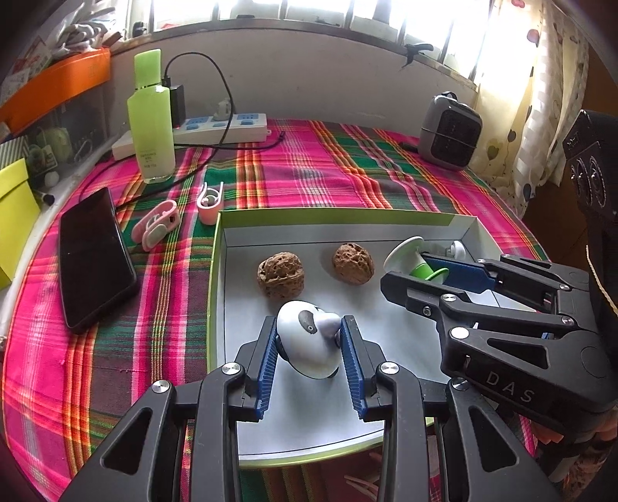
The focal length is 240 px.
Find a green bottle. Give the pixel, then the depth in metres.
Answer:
(151, 120), 0.168 metres

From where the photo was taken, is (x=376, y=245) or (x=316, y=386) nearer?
(x=316, y=386)

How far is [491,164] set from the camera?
520 millimetres

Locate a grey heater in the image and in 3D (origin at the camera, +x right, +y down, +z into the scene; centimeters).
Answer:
(450, 133), at (24.1, -22.0, 31.0)

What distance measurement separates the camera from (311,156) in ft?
0.945

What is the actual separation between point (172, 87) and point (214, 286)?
0.325 m

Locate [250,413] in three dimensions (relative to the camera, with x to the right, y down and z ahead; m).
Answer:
(-0.019, 0.049, 0.065)

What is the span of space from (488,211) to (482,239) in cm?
16.4

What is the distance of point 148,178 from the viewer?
21.3cm

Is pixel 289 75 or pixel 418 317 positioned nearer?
pixel 418 317

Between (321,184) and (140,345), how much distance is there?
22.3cm

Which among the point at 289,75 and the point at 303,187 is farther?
the point at 289,75

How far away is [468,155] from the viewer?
1.094 ft

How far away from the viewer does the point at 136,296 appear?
0.135 metres

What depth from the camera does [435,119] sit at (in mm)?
302

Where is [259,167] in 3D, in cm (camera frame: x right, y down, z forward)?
(-5.6, -10.7, 24.9)

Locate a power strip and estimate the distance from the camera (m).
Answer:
(220, 126), 0.283 m

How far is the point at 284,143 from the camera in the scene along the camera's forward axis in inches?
12.35

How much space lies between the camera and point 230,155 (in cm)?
26.9

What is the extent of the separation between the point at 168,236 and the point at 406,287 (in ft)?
0.595

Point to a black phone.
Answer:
(95, 263)
